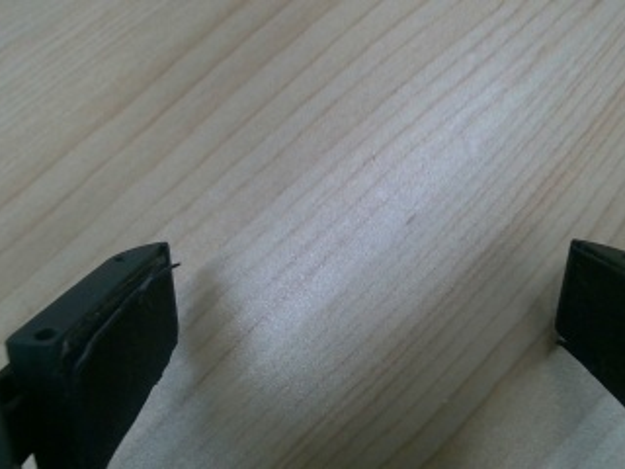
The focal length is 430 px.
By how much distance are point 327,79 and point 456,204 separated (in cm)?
5.1

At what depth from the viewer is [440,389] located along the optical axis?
0.098m

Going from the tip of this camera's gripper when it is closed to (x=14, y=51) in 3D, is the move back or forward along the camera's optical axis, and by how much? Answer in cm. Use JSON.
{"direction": "forward", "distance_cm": 2.0}

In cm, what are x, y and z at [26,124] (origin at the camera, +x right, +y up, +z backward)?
(-8.4, 3.3, -12.6)

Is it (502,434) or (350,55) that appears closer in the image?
(502,434)

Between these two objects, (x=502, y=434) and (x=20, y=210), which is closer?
(x=502, y=434)

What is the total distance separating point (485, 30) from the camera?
121 millimetres

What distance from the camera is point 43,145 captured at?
4.87 inches

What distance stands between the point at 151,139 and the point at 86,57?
0.037 m

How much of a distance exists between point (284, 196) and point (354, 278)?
1.13 inches

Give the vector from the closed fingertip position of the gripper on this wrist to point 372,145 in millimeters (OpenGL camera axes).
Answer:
(4, 32, -2)

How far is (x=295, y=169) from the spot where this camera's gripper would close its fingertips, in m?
0.030

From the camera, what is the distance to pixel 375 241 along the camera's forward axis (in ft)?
0.355

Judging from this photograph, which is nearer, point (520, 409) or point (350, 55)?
point (520, 409)

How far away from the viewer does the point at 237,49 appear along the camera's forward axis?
0.414ft

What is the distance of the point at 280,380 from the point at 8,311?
74 mm

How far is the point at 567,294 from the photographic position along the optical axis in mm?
88

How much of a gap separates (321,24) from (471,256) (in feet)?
0.264

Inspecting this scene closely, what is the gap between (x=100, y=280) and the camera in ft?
0.245

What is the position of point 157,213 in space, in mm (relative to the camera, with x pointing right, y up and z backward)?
(-42, 6, -115)

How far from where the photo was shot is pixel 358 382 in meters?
0.100

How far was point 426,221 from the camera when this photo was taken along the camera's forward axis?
4.26 inches

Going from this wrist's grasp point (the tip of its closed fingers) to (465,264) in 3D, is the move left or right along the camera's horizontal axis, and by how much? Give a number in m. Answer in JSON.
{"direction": "right", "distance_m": 0.026}

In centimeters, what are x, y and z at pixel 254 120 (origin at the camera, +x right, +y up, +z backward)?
(-1.6, 3.2, -12.0)

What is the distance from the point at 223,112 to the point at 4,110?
0.067 m
